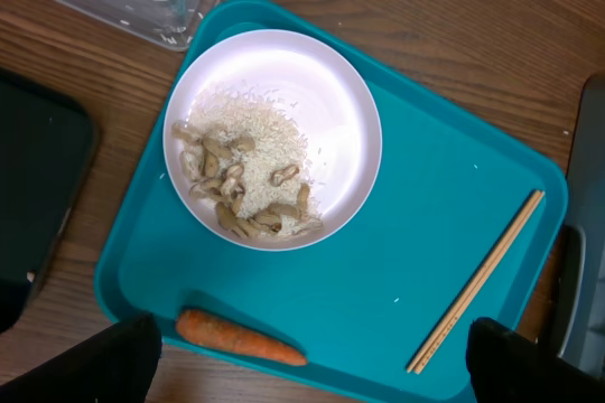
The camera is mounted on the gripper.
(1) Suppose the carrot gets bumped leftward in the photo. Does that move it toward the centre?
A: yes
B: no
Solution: B: no
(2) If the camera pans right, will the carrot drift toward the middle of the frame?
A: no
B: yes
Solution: A: no
